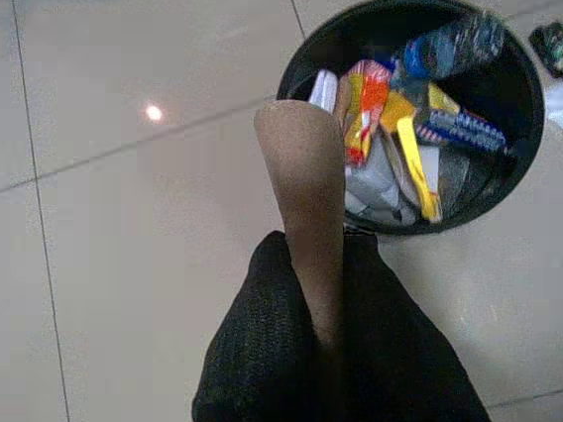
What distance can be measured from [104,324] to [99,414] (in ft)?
0.475

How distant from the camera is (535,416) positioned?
1.707 feet

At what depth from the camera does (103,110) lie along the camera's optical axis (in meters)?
0.709

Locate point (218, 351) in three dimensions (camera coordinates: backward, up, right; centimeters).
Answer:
(-6.2, -2.2, -1.0)

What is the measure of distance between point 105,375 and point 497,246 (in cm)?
63.4

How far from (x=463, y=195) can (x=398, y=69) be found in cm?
16.0

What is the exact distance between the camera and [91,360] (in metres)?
0.655

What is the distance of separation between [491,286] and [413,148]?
28.0 centimetres

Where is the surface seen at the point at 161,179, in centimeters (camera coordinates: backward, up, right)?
(-67.0, 5.2, -20.1)

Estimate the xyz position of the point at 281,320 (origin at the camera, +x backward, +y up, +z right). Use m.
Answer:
(-0.063, -0.017, 0.000)

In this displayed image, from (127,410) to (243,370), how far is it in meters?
0.691

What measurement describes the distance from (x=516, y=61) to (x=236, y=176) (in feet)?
1.327

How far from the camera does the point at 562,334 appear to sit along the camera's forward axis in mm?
525

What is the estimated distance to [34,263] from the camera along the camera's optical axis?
27.37 inches

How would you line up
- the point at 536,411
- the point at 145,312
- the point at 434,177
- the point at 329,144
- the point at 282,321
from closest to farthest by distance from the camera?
the point at 282,321
the point at 329,144
the point at 434,177
the point at 536,411
the point at 145,312

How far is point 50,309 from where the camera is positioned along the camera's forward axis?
2.228ft

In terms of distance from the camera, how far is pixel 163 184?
2.191ft

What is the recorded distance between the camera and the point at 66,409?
2.147 feet

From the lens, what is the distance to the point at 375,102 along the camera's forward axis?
399 millimetres

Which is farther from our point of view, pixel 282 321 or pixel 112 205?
pixel 112 205

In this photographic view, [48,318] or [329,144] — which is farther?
[48,318]

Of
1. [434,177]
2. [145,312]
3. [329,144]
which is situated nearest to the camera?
[329,144]

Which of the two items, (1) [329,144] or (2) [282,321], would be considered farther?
(1) [329,144]
